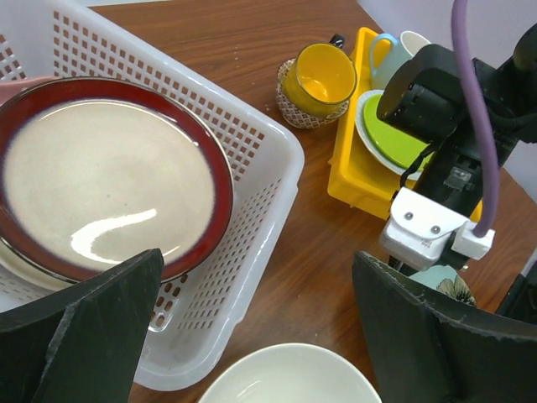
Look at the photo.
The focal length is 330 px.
For the dark red-rimmed bowl at 38,98 to get to the yellow mug at 320,83, it must be dragged across the image to the right.
toward the yellow mug at 320,83, the camera-relative depth direction for the dark red-rimmed bowl at 38,98: farther
